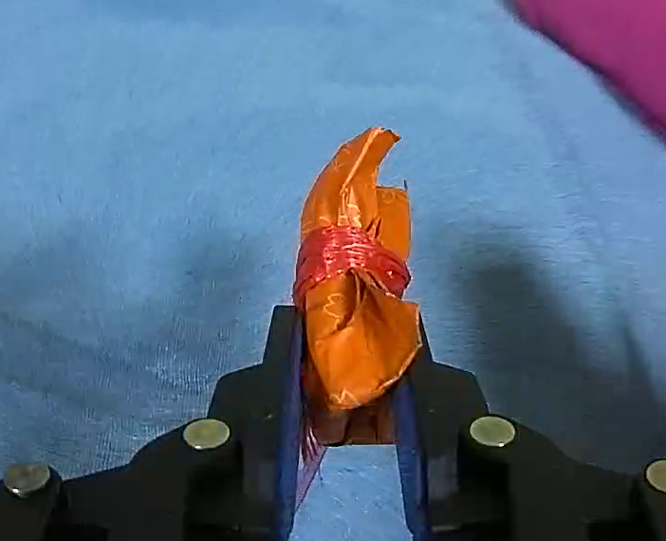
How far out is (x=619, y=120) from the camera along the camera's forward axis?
13.61 inches

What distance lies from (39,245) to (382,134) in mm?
172

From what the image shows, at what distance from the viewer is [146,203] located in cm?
25.5

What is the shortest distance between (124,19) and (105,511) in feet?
1.17

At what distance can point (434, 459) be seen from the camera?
80mm

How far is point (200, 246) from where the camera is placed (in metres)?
0.24

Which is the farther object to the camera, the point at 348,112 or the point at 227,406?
the point at 348,112

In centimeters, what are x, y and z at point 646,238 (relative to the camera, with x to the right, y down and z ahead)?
(16.8, -1.2, 28.0)

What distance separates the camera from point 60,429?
18.8 cm

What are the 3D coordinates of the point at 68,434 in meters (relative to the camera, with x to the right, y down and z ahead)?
(-0.093, 0.061, 0.187)

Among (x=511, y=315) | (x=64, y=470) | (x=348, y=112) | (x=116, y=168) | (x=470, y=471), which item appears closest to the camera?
(x=470, y=471)

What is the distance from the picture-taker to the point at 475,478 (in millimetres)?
78

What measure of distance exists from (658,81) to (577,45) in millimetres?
80

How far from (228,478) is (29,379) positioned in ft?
0.50

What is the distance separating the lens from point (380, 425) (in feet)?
0.36

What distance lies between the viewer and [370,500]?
189 millimetres

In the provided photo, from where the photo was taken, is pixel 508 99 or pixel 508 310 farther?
pixel 508 99

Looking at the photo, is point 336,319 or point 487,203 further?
point 487,203

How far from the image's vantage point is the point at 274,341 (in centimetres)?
10.8

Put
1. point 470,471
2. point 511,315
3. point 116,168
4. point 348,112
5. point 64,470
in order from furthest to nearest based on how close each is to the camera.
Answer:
point 348,112
point 116,168
point 511,315
point 64,470
point 470,471

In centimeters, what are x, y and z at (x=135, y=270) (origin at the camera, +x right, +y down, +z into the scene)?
(-8.2, 0.2, 23.3)

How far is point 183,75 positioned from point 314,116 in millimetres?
82

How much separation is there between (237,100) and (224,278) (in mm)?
121
